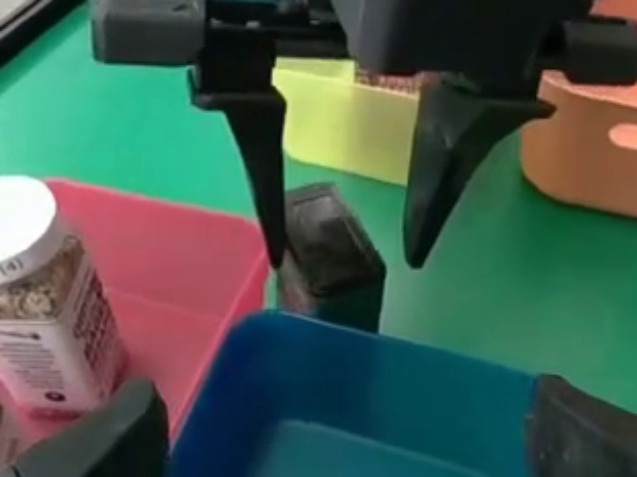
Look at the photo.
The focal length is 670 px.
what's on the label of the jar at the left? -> lines of small dark print
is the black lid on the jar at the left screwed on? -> the jar's lid is white, not black, and it looks to be on.
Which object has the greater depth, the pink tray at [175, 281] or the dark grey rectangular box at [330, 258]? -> The pink tray.
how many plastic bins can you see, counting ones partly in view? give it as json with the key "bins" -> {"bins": 4}
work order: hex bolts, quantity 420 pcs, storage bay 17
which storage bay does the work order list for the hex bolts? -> the hex bolts are listed for storage bay 17.
